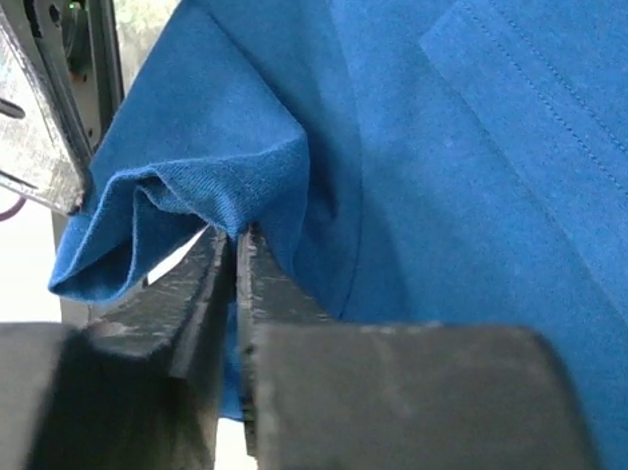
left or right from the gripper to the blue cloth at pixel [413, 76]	Right
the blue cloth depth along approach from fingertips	5.9 cm
